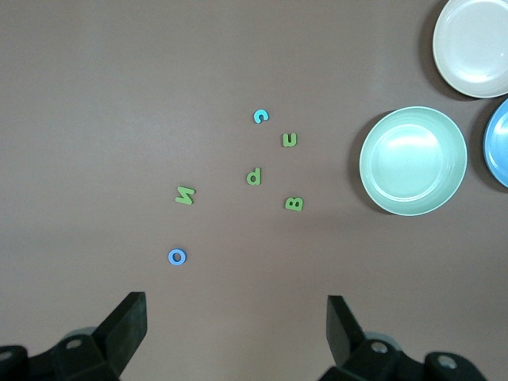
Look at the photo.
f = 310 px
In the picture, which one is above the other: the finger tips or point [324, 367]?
the finger tips
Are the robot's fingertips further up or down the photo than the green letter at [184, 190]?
down
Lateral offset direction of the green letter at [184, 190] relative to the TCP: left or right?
left
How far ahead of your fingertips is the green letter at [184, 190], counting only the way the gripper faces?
41.9 cm
